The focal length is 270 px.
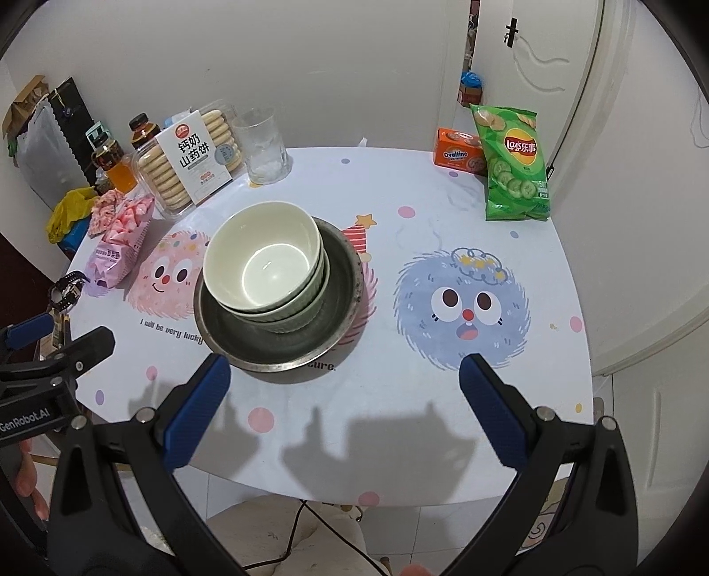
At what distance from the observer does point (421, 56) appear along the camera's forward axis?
2.286 feet

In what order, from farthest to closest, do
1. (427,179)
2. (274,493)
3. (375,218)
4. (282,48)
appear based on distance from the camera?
1. (282,48)
2. (427,179)
3. (375,218)
4. (274,493)

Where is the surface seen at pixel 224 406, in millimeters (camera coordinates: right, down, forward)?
(-134, 146, 265)

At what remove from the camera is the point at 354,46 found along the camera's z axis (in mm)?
696

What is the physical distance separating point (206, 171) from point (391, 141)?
2.890 ft

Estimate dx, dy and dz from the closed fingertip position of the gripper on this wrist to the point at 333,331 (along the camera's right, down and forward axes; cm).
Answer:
(-1.0, 1.3, 12.6)

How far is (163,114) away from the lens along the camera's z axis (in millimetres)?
901

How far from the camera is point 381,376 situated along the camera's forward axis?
0.906 ft

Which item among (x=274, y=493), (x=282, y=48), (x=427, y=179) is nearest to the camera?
(x=274, y=493)

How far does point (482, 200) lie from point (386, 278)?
22.8 cm

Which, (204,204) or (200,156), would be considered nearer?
(200,156)

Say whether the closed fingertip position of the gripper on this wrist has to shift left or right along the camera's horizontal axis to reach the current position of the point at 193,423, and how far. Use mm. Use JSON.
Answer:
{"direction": "left", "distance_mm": 52}

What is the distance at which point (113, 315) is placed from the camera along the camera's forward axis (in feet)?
1.08

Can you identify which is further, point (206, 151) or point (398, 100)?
point (398, 100)

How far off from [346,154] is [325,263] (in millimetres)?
305

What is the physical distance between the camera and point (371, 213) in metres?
0.39

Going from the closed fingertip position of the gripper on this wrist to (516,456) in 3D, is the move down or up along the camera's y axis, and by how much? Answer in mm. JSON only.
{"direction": "down", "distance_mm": 17}

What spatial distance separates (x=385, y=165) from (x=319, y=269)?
30.2 cm

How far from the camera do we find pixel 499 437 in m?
0.07

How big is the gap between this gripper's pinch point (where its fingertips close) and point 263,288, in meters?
0.17

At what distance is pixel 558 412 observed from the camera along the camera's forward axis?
0.740 ft

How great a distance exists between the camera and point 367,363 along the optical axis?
0.933 feet

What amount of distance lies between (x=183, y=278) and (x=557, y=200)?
5.500 ft

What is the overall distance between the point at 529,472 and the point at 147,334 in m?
0.42

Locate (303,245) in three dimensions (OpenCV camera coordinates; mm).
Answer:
(-42, -35, 285)

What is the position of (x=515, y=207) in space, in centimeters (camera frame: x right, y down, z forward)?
(26.4, -10.9, 34.6)

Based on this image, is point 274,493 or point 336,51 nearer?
point 274,493
